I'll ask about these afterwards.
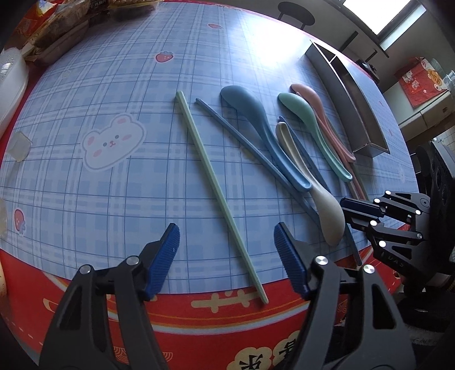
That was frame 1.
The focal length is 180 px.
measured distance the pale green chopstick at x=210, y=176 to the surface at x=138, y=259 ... 9 cm.
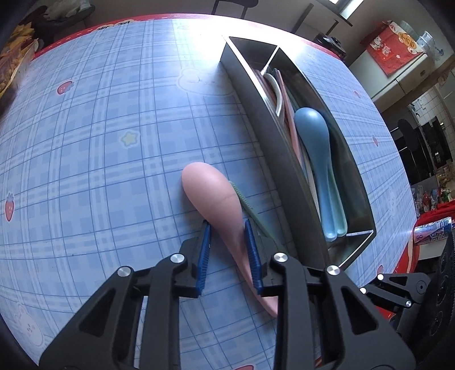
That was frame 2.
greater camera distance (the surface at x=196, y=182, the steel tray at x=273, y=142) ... The steel tray at x=273, y=142.
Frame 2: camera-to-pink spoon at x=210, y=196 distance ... 12 cm.
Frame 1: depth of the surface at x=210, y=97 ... 18 cm.
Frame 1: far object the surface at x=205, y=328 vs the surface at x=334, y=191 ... The surface at x=334, y=191.
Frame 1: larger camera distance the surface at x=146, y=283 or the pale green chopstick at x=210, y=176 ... The pale green chopstick at x=210, y=176.
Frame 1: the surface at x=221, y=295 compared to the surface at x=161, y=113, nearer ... The surface at x=221, y=295.
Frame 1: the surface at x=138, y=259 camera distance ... 7 cm.
